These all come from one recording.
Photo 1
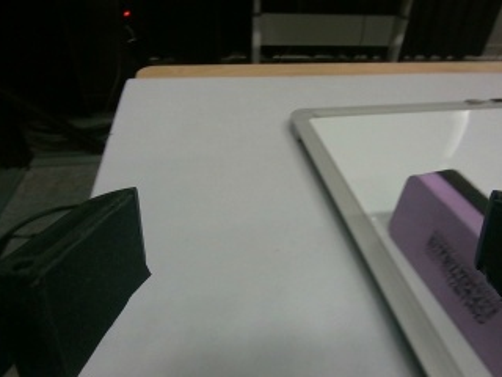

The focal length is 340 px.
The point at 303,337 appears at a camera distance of 17.0 cm.
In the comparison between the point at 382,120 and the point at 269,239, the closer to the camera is the point at 269,239.
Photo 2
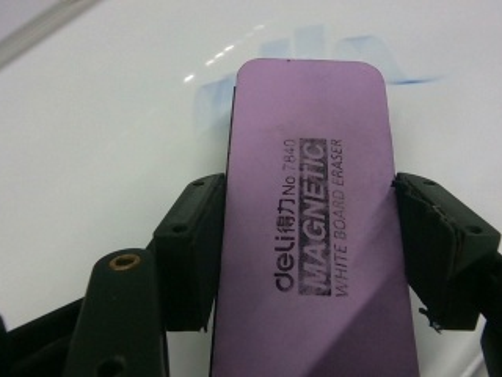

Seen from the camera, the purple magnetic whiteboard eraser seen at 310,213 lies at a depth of 8.6 cm.
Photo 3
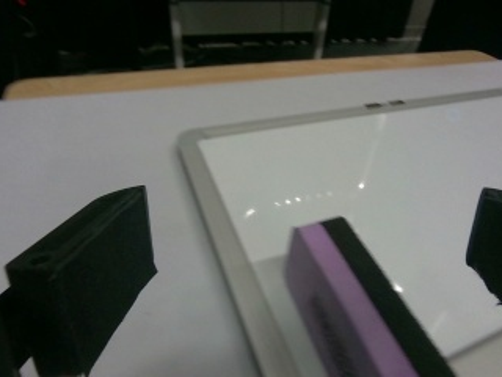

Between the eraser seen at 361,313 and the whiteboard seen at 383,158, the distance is 20.2 cm.
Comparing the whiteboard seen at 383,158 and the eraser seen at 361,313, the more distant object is the whiteboard.
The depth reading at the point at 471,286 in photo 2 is 6.6 cm.
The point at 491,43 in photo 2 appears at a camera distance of 14.5 cm.
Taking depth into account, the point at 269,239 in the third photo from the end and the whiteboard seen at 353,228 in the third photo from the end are 5.5 cm apart.
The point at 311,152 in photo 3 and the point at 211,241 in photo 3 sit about 12.8 cm from each other.
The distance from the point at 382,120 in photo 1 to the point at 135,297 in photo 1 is 27.3 cm.
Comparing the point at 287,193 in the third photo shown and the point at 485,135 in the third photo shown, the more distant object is the point at 485,135 in the third photo shown.
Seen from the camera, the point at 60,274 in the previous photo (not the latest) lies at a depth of 13.8 cm.
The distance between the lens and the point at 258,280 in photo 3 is 20.1 cm.
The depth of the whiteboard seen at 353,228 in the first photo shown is 21.4 cm.
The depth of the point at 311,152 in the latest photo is 30.5 cm.
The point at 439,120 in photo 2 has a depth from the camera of 13.5 cm.
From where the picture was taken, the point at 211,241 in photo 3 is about 23.3 cm away.
